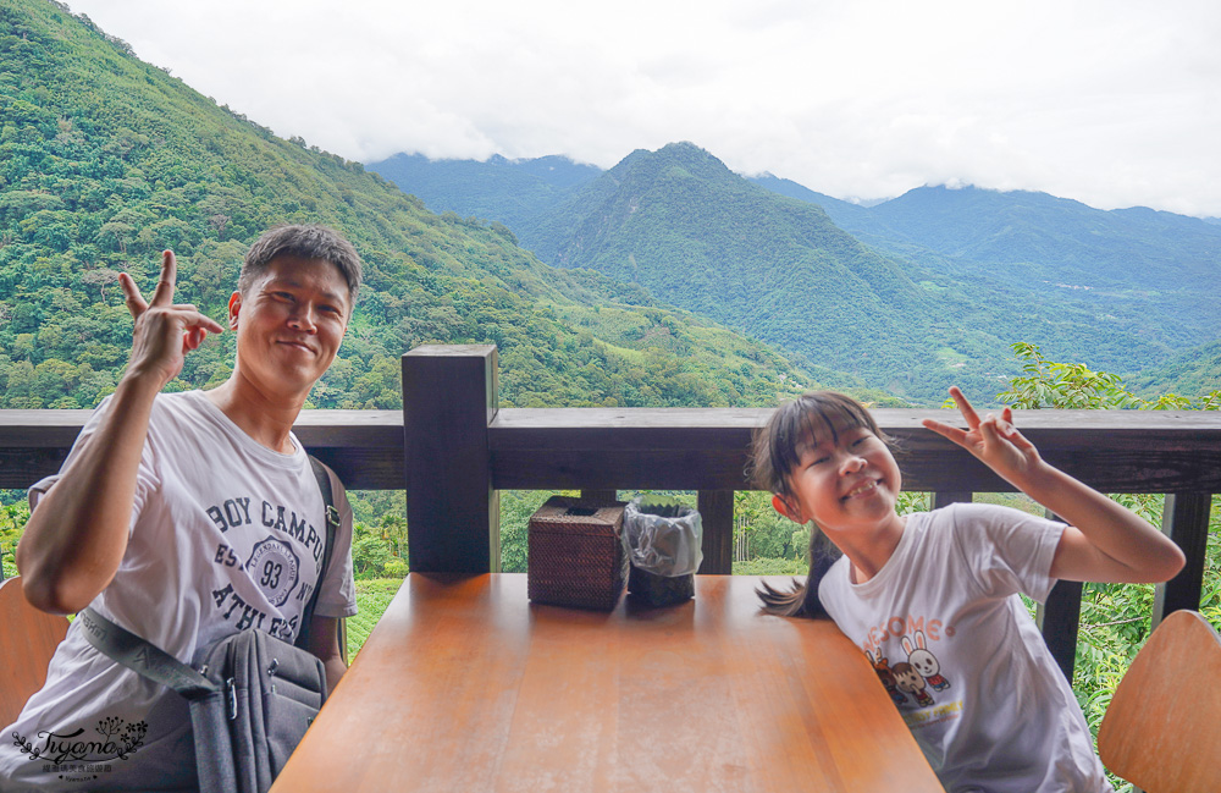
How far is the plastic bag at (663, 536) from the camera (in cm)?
116.3
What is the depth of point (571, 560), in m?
1.15
